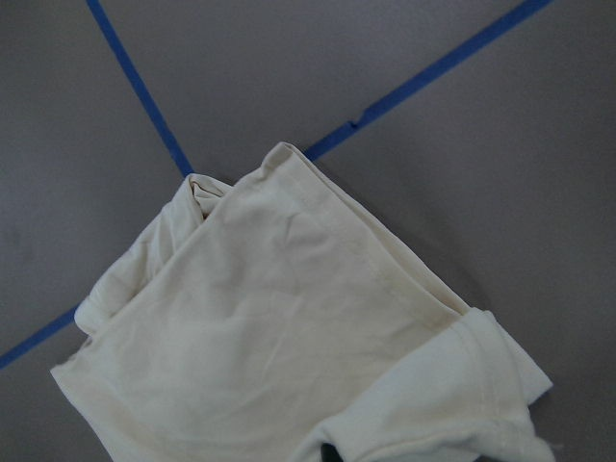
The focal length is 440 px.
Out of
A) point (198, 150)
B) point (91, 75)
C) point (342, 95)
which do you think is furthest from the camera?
point (91, 75)

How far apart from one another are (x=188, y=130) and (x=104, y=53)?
0.343ft

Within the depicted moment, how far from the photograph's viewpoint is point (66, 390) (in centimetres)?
36.0

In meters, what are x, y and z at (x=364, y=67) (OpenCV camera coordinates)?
(0.038, -0.112, 0.308)

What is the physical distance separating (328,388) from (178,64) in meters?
0.270

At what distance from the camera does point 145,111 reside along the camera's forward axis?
0.357 meters

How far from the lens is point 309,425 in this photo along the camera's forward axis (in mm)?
315

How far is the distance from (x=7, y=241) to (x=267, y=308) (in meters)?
0.256

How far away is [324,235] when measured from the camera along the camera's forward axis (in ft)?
1.019

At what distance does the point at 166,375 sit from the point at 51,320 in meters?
0.126

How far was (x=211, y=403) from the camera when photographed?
0.334 m

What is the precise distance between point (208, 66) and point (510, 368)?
0.971 feet

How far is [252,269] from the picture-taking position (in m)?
0.324

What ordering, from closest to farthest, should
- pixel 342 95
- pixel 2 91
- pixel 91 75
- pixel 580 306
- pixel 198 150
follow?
pixel 580 306, pixel 342 95, pixel 198 150, pixel 91 75, pixel 2 91

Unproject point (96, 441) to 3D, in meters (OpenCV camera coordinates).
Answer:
(-0.179, 0.178, 0.373)

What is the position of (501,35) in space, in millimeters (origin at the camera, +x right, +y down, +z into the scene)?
(123, -124, 283)

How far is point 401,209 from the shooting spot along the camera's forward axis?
302 millimetres

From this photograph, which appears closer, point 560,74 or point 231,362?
point 560,74

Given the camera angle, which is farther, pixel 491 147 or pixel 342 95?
pixel 342 95

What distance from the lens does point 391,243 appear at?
0.981ft

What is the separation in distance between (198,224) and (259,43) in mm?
142

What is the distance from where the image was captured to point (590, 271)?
0.890ft

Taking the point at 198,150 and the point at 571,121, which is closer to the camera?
the point at 571,121
